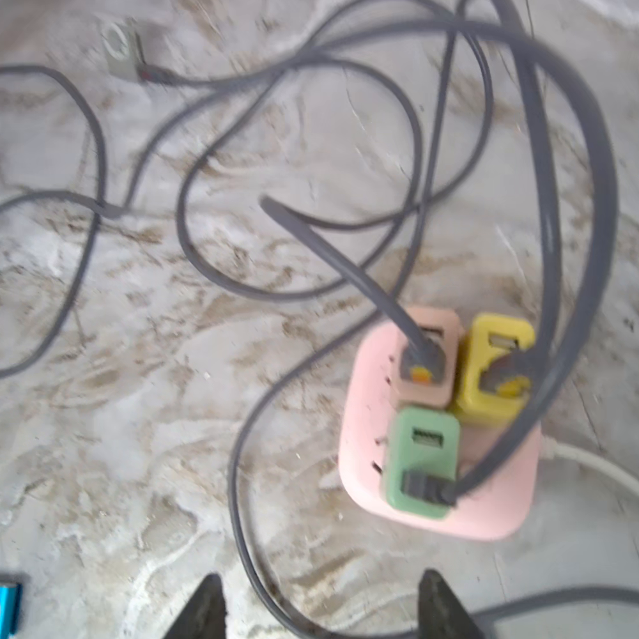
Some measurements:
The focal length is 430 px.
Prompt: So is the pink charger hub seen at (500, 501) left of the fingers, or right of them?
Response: right

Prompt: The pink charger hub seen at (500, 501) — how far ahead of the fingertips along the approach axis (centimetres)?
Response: 9.2

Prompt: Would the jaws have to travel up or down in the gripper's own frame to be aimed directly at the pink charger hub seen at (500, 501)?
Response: down

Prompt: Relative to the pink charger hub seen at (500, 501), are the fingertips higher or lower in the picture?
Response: lower

